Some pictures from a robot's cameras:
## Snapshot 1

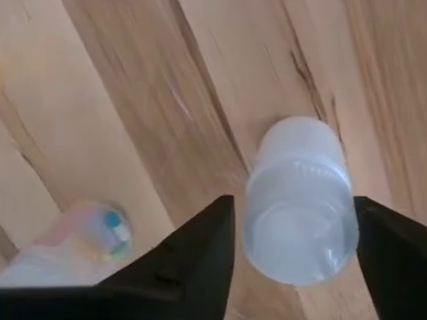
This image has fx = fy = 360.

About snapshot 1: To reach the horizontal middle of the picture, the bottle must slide left.
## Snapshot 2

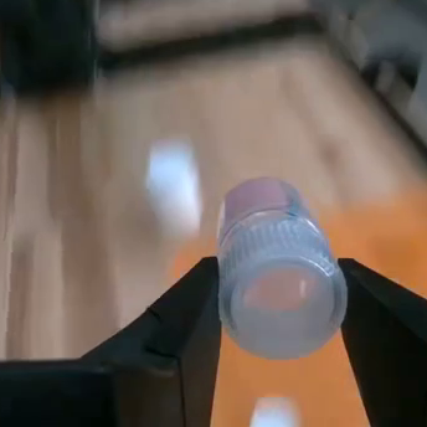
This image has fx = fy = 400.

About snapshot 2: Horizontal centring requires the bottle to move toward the left.
